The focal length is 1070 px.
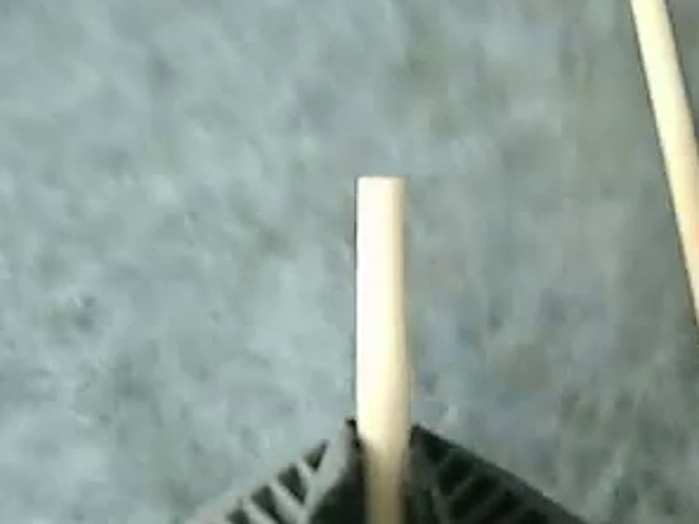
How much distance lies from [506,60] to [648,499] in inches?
2.73

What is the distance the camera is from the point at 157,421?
16.4cm

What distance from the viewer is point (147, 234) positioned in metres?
0.165

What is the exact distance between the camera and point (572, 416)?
0.157 metres

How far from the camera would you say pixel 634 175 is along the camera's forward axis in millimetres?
159

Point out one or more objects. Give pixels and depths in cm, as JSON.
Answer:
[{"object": "wooden chopstick", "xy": [381, 300], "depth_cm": 13.4}]

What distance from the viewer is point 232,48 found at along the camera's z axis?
0.165 metres

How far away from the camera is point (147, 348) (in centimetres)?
16.4

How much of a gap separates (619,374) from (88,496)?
0.081 metres

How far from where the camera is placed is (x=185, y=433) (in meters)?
0.163

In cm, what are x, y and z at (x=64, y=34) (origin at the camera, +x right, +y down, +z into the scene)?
(-4.2, -3.4, 16.8)

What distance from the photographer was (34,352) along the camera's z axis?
166mm

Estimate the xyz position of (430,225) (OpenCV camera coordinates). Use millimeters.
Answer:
(12, -6, 161)

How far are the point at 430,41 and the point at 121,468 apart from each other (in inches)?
3.11
